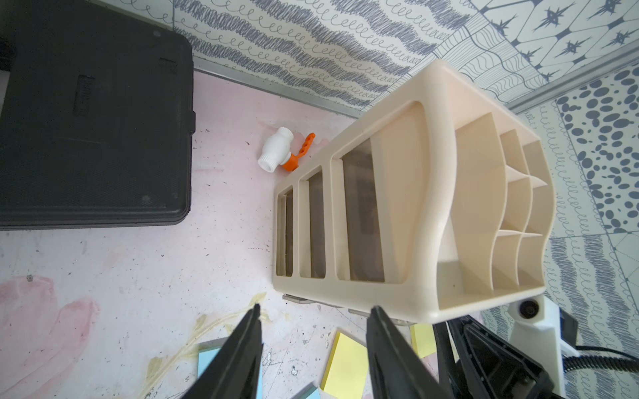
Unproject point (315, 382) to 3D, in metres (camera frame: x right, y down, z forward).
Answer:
(0.000, 0.267, 0.338)

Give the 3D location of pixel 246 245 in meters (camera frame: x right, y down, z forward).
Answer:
(-0.103, 0.072, 0.334)

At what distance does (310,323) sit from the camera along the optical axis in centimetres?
35.7

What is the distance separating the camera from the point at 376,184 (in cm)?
19.0

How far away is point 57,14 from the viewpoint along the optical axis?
22.7 centimetres

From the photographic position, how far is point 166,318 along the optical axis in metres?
0.265

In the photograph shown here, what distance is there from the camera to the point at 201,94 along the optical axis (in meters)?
0.354

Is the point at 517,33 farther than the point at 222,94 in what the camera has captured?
Yes

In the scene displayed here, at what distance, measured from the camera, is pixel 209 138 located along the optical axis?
34.4cm

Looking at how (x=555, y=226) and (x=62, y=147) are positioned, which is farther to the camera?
(x=555, y=226)

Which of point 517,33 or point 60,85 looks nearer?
point 60,85

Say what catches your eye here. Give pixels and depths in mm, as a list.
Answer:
- black case [93, 114]: 223 mm

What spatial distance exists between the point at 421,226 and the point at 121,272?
1.033 feet

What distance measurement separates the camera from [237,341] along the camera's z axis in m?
0.075

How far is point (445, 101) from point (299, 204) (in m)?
0.191

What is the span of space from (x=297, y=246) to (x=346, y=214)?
0.294ft

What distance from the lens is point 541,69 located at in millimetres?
508

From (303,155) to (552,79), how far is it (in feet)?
2.142
